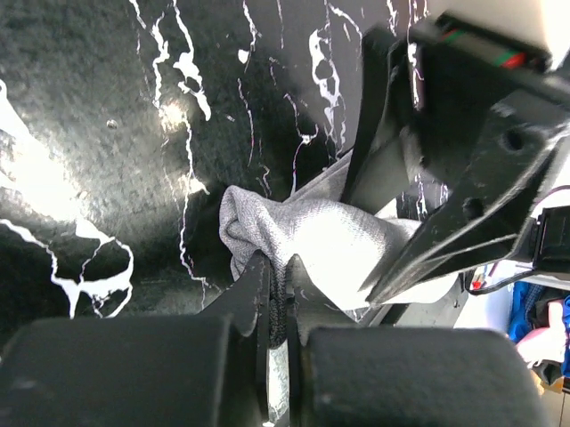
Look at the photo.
Of the spot at 146,225 and the spot at 313,94, is the latter farther from the camera? Format: JSON
Answer: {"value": true}
Which sits in front relative to the camera, the spot at 366,213 or the spot at 525,13? Format: JSON
Answer: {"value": "spot at 525,13"}
Of the spot at 172,63 and the spot at 380,241, which sits deeper in the scene? Format: JSON
Answer: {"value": "spot at 380,241"}
Say the depth of the spot at 221,65. In centimeters, please. Format: JSON
Answer: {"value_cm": 14.9}
How far is the spot at 172,63 located from the spot at 525,13 in centimeters? Format: JSON
Answer: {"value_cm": 12.5}
